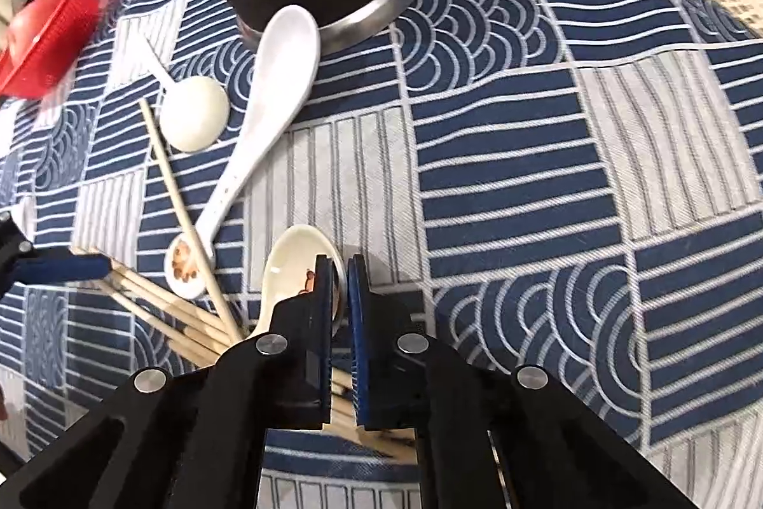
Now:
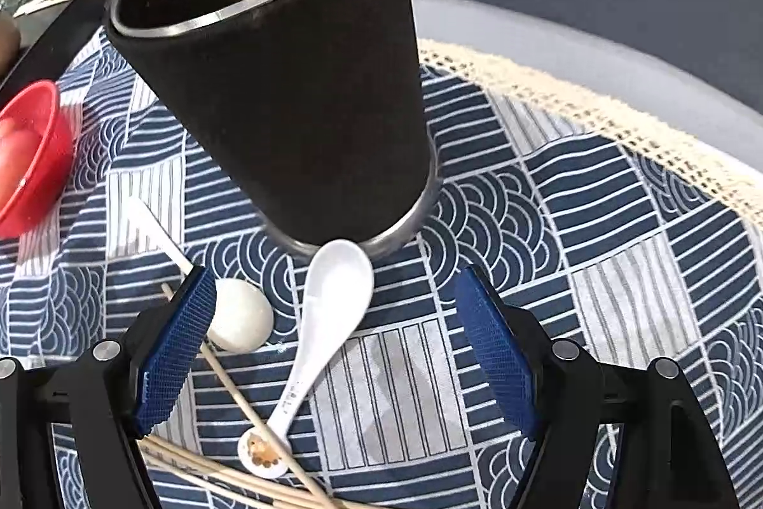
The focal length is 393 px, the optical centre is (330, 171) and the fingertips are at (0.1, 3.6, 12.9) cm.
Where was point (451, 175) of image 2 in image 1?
out of view
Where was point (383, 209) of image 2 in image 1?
out of view
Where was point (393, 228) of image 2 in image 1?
[360, 12]
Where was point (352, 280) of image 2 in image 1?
[297, 48]
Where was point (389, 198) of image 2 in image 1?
out of view
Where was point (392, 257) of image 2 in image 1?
[360, 45]
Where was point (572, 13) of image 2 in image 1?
out of view
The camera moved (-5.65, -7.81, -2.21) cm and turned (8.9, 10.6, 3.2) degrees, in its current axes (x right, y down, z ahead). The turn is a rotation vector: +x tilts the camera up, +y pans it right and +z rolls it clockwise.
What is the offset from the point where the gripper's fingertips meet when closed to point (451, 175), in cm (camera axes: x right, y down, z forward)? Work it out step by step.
Match in image 1: out of view, so can't triangulate
Estimated depth ≈ 22.4 cm
Right of the camera ≈ 7.1 cm
Down from the camera ≈ 0.2 cm
From the fingertips = (right, down, depth) − fingertips = (7.1, 0.2, 22.4) − (0.1, 3.6, 12.9) = (7.0, -3.4, 9.5) cm
Is that point where the fingertips would close? no
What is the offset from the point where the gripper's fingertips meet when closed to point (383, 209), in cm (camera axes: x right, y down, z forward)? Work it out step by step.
Match in image 1: out of view, so can't triangulate
Estimated depth ≈ 18.8 cm
Right of the camera = (x − centre x) × depth ÷ focal length = (383 − 330) × 18.8 ÷ 393 = 2.5 cm
Down from the camera = (y − centre y) × depth ÷ focal length = (209 − 171) × 18.8 ÷ 393 = 1.8 cm
From the fingertips = (right, down, depth) − fingertips = (2.5, 1.8, 18.8) − (0.1, 3.6, 12.9) = (2.4, -1.8, 5.9) cm
Is that point where the fingertips would close? no
